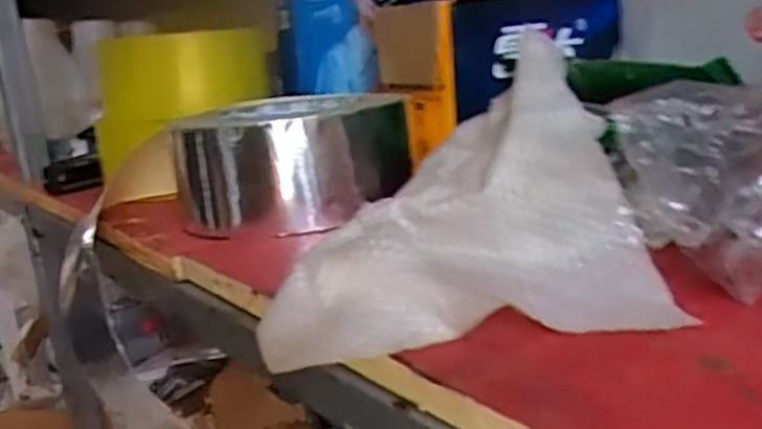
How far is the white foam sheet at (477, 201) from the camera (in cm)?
24.3
